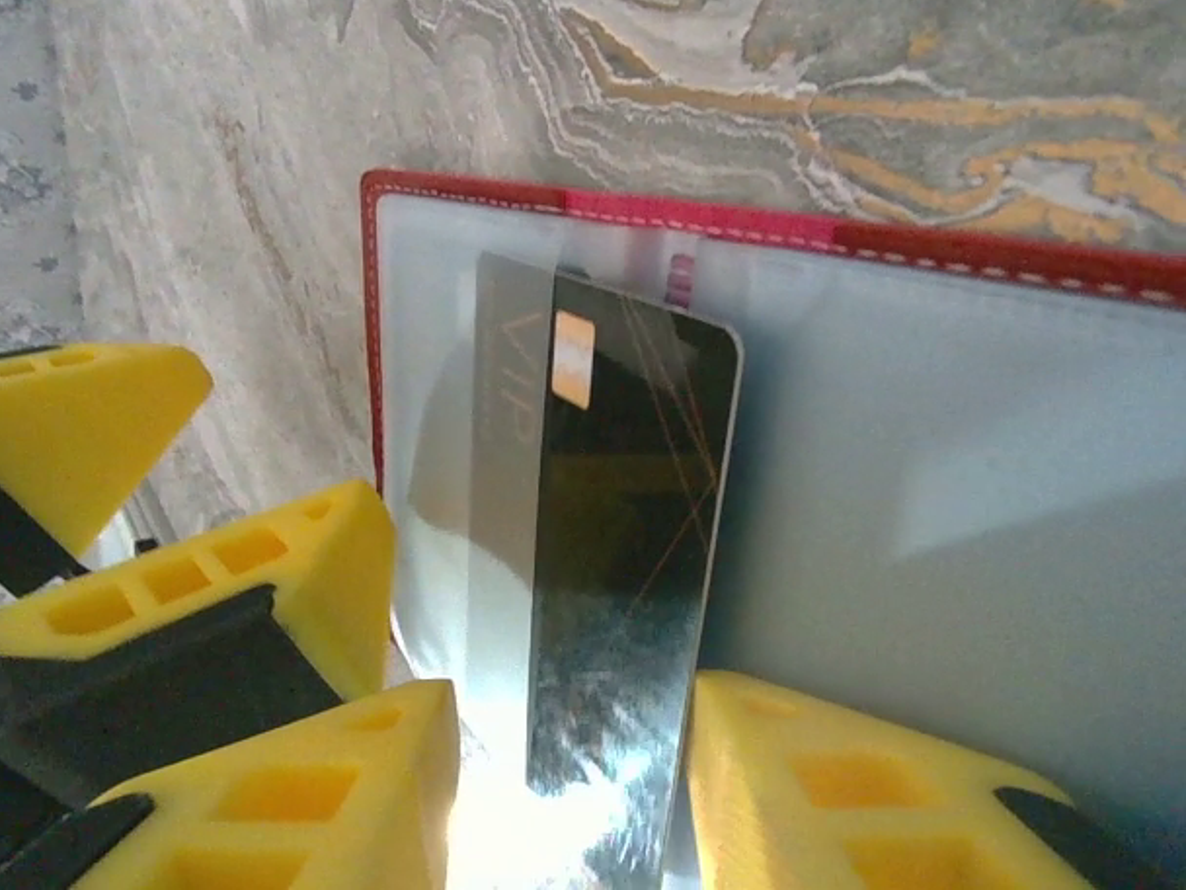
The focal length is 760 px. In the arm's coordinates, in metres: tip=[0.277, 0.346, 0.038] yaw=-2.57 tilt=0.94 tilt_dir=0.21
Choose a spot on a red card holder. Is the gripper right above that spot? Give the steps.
Red card holder: at (718, 217)
Spot straight below the gripper: (642, 681)
Gap right in the picture ≈ 0.007 m
Gap up in the picture ≈ 0.059 m
Picture right, in the arm's axes = (cos(yaw), sin(yaw)) = (cos(-2.57), sin(-2.57)) = (-0.841, -0.541)
Picture up, in the arm's axes = (-sin(yaw), cos(yaw)) = (0.541, -0.841)
Move = gap right × picture right + gap up × picture up = 0.007 × (-0.841, -0.541) + 0.059 × (0.541, -0.841) = (0.026, -0.053) m
Target = tip + move = (0.277, 0.346) + (0.026, -0.053) = (0.303, 0.293) m
Length of the move = √(0.026² + (-0.053)²) = 0.059 m
Lined up (within 0.02 m)? 0.059 ≥ 0.02, so no
